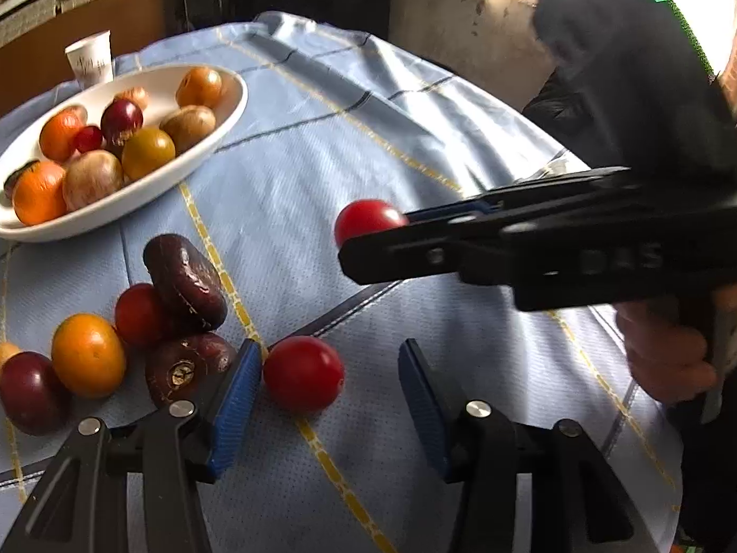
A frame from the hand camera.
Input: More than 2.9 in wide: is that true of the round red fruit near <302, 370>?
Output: nope
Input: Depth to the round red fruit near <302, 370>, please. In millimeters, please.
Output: Around 113 mm.
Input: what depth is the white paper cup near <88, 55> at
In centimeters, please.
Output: It's 28.1 cm away.
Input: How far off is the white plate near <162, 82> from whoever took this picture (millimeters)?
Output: I'd say 279 mm.
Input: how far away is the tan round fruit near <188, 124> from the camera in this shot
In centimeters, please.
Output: Around 19.0 cm.
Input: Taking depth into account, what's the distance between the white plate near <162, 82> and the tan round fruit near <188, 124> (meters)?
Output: roughly 0.164 m
